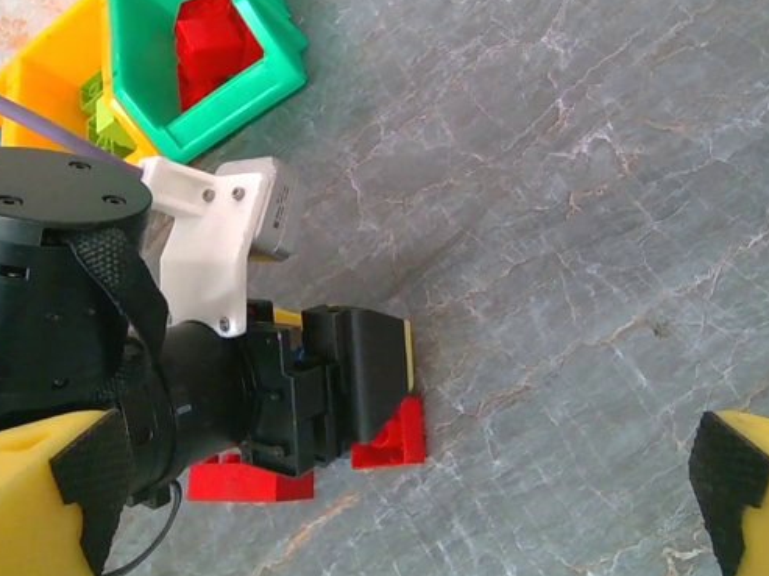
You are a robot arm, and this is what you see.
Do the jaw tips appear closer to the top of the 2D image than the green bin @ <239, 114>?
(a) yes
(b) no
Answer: b
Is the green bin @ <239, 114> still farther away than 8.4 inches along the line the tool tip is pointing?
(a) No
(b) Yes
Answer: b
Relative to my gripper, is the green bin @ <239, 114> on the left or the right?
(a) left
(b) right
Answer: a
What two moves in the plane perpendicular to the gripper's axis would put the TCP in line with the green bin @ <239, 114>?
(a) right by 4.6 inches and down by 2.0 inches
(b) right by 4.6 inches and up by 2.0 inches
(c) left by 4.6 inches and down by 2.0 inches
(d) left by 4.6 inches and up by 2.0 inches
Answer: c
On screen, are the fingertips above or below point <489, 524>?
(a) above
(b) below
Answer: a
